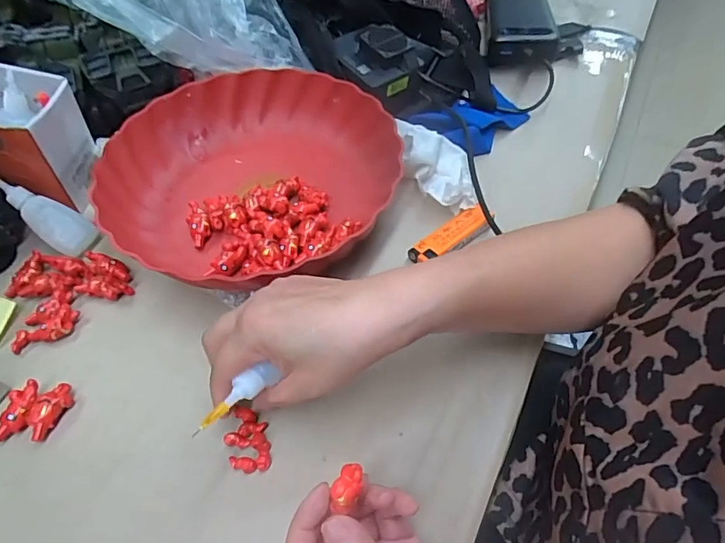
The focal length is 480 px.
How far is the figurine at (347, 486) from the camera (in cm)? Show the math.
Edge pixels: (350, 463), (343, 515)
Actual span ≈ 2.6 cm
Apparent span = √((350 − 343)² + (515 − 463)²) = 52 px
Depth = focal length × actual span ÷ apparent span = 480 × 2.6 ÷ 52 = 24.0 cm
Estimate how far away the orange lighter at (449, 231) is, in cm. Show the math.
Edge pixels: (411, 262), (483, 212)
Actual span ≈ 7.2 cm
Apparent span = √((483 − 411)² + (262 − 212)²) = 88 px
Depth = focal length × actual span ÷ apparent span = 480 × 7.2 ÷ 88 = 39.3 cm
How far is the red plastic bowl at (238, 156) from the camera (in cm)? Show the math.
Edge pixels: (93, 177), (402, 177)
Actual span ≈ 26.8 cm
Apparent span = 402 − 93 = 309 px
Depth = focal length × actual span ÷ apparent span = 480 × 26.8 ÷ 309 = 41.6 cm
